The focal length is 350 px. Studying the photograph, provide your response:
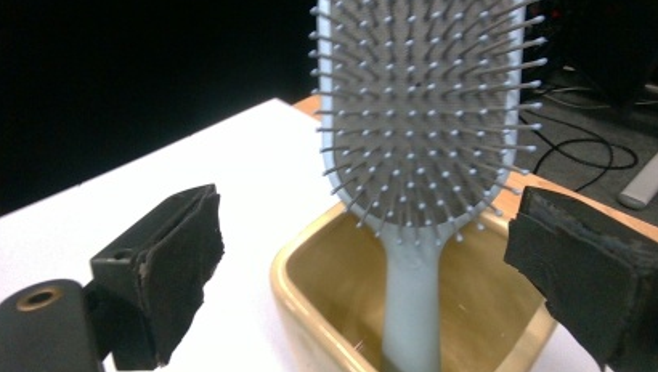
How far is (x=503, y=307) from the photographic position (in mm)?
150

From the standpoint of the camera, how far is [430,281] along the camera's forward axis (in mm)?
135

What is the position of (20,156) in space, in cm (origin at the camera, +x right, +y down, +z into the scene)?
(-46.5, -4.5, 52.2)

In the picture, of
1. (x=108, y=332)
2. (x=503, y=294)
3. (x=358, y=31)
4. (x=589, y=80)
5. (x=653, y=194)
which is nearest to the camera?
(x=108, y=332)

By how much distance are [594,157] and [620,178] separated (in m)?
0.123

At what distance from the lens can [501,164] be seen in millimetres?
116

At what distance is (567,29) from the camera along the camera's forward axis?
1551 mm

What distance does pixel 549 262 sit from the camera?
0.077 meters

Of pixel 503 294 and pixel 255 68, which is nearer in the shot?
pixel 503 294

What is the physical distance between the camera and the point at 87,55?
1.733 ft

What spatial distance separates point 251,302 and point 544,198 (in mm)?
203

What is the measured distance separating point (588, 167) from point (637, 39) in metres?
0.485

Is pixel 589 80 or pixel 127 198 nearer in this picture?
pixel 127 198

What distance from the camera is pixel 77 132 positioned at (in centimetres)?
55.9

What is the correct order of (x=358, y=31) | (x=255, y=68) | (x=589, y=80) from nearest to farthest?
(x=358, y=31), (x=255, y=68), (x=589, y=80)

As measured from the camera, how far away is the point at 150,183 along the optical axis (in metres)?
0.348

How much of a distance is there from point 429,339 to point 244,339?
12.7cm

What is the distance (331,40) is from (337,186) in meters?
0.040

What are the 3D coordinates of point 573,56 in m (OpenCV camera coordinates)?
(1.123, -0.594, 1.582)

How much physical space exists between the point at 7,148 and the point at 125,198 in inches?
13.13

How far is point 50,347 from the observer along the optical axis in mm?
48

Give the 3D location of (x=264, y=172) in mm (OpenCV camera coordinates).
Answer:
(-64, -14, 346)

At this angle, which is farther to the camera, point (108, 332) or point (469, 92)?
point (469, 92)
